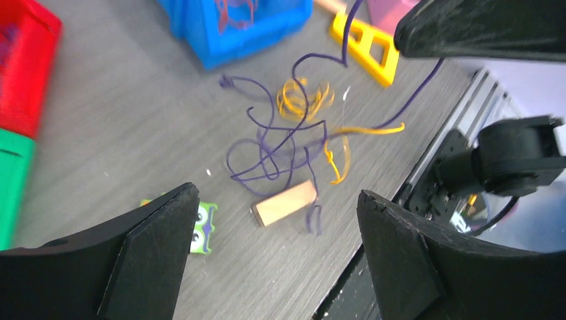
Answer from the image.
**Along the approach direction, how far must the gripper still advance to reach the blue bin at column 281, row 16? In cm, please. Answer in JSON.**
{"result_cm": 27}

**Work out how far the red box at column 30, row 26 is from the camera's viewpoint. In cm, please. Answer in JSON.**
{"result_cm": 25}

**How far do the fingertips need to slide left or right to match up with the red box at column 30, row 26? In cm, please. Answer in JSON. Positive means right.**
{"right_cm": -21}

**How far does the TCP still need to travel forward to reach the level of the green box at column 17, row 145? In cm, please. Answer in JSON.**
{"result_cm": 7}

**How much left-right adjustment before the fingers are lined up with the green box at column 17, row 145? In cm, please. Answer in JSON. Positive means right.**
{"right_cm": -20}

